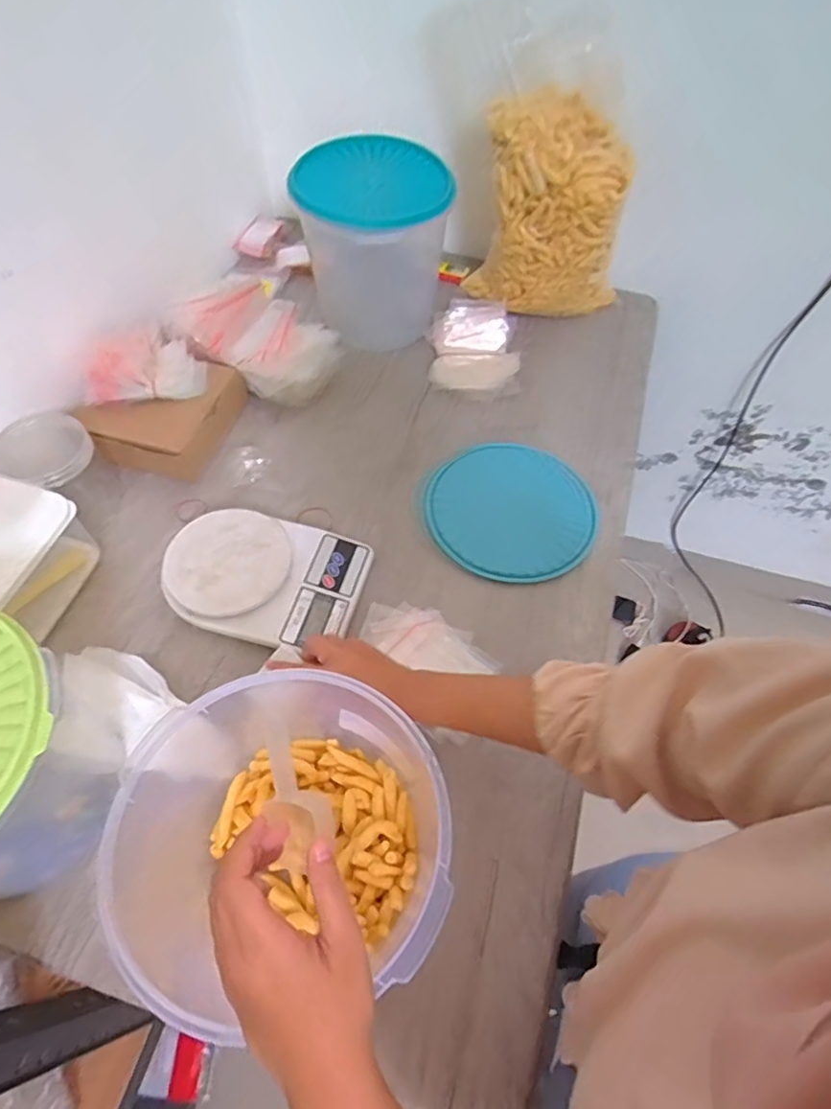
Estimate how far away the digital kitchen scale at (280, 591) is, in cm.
62.4
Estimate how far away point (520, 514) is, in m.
0.69
